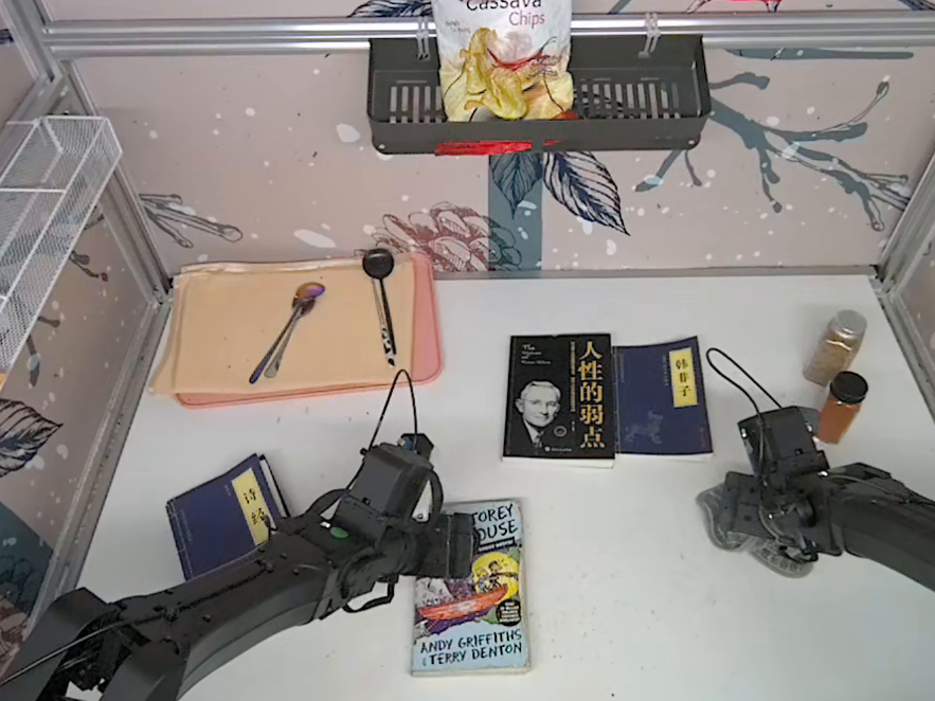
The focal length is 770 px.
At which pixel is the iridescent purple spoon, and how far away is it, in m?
(267, 364), 1.118 m
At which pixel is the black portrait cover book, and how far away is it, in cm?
(561, 387), 106.8 cm
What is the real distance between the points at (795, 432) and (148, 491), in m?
0.781
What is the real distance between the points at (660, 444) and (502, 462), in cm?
21.2
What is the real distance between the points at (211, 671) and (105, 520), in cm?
53.9
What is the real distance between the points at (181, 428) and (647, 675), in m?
0.688
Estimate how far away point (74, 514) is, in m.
1.035
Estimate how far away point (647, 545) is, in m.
0.925
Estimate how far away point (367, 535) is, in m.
0.694
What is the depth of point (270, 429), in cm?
106.5
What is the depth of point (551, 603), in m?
0.897
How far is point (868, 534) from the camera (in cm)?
62.1
